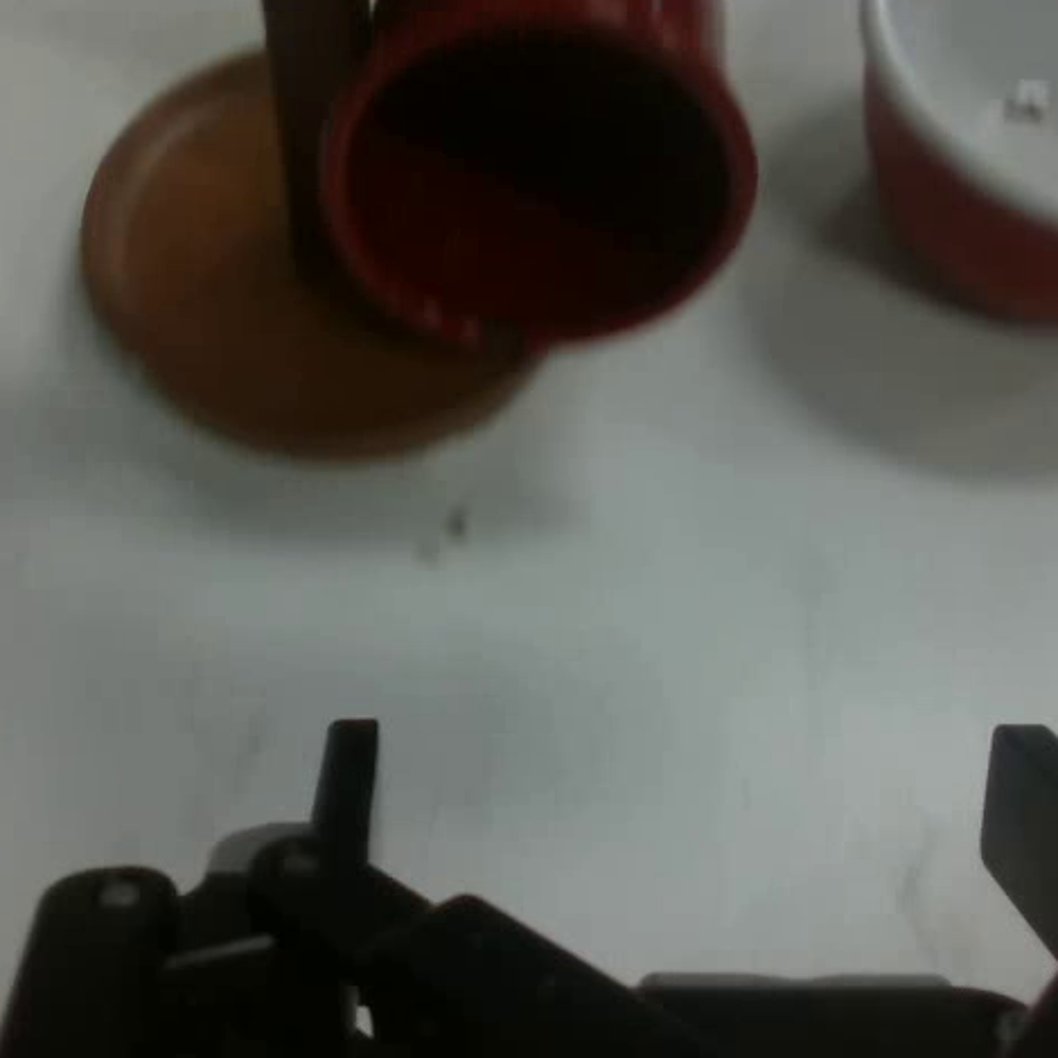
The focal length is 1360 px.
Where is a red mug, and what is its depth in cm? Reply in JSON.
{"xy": [540, 161], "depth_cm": 39.0}
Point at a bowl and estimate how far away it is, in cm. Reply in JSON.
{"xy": [1016, 86], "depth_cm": 46.1}
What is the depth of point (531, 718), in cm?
35.6
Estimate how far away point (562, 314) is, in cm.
36.4
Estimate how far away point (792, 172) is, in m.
0.453
